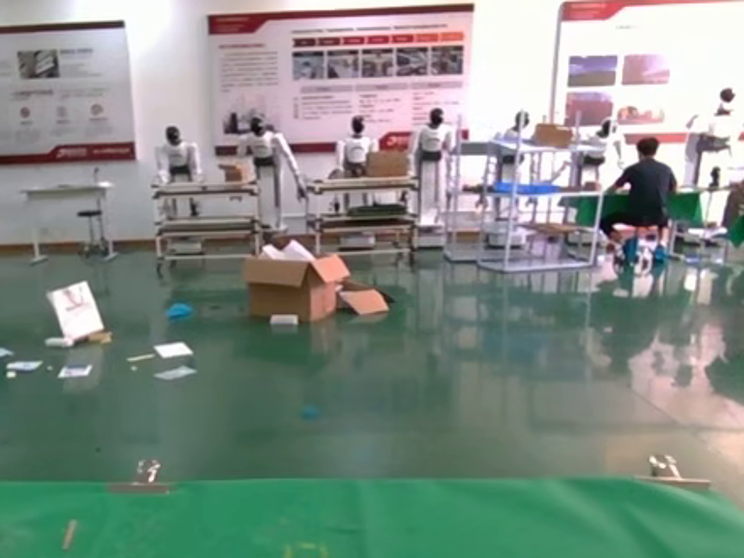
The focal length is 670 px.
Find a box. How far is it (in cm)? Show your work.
Position in the image: (283, 284)
Edge pixels: (244, 278), (335, 288)
Apparent span = √((335 - 244)² + (288 - 278)²) = 92 px
Physical span ≈ 60.2 cm
Distance from the camera = focal length × physical span / apparent span = 670 × 60.2 / 92 = 438.4 cm
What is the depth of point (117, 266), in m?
6.303
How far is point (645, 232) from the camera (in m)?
5.764
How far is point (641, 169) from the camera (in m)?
5.478
